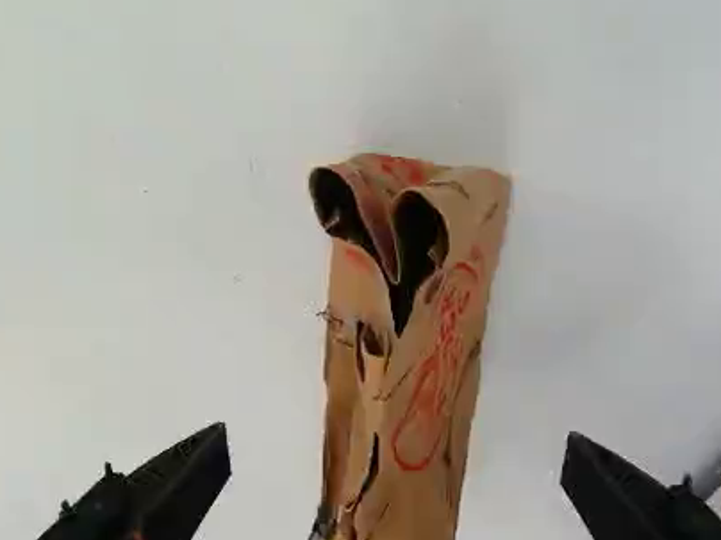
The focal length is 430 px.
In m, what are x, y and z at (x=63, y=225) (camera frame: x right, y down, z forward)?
(-0.364, -0.050, 0.570)

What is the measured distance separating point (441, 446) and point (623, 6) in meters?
0.472

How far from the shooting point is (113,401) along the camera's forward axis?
25.14 inches

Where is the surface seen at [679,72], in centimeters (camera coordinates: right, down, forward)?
(33.0, -20.4, 45.5)

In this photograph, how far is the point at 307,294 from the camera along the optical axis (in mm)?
567

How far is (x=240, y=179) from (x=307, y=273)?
0.132 m

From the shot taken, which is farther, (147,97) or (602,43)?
(147,97)

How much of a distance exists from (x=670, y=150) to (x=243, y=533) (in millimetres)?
836

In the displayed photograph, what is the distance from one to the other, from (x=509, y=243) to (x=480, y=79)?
0.584 feet

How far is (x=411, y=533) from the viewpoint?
0.290m

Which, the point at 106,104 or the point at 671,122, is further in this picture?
the point at 106,104

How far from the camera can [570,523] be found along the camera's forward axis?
2.053 ft

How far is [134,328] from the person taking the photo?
60.1cm

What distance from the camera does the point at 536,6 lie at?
46.0 cm

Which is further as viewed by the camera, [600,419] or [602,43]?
[600,419]

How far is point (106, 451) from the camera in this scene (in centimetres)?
66.5

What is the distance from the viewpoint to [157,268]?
0.575m

